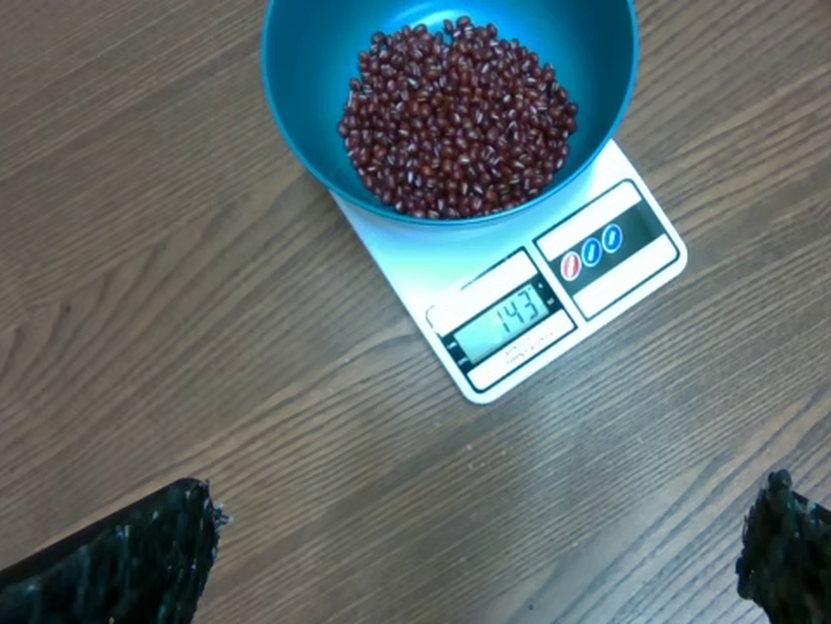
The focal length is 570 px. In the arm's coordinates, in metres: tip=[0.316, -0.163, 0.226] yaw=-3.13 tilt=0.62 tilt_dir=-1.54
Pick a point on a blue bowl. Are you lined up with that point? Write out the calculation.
Blue bowl: at (579, 32)
Going straight down, the gripper lands at: (492, 439)
Gap right in the picture ≈ 0.043 m
Gap up in the picture ≈ 0.212 m
Picture right, in the arm's axes = (cos(yaw), sin(yaw)) = (cos(-3.13), sin(-3.13)) = (-1.000, -0.012)
Picture up, in the arm's axes = (-sin(yaw), cos(yaw)) = (0.012, -1.000)
Move = gap right × picture right + gap up × picture up = 0.043 × (-1.000, -0.012) + 0.212 × (0.012, -1.000) = (-0.040, -0.213) m
New position = tip + move = (0.316, -0.163) + (-0.040, -0.213) = (0.276, -0.376) m
Distance to move = √((-0.040)² + (-0.213)²) = 0.217 m
Lined up (within 0.02 m)? 0.217 ≥ 0.02, so no
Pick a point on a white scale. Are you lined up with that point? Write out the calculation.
White scale: at (513, 285)
Going straight down, the gripper lands at: (492, 439)
Gap right in the picture ≈ 0.011 m
Gap up in the picture ≈ 0.086 m
Picture right, in the arm's axes = (cos(yaw), sin(yaw)) = (cos(-3.13), sin(-3.13)) = (-1.000, -0.012)
Picture up, in the arm's axes = (-sin(yaw), cos(yaw)) = (0.012, -1.000)
Move = gap right × picture right + gap up × picture up = 0.011 × (-1.000, -0.012) + 0.086 × (0.012, -1.000) = (-0.010, -0.086) m
New position = tip + move = (0.316, -0.163) + (-0.010, -0.086) = (0.306, -0.249) m
Distance to move = √((-0.010)² + (-0.086)²) = 0.087 m
Lined up (within 0.02 m)? 0.087 ≥ 0.02, so no
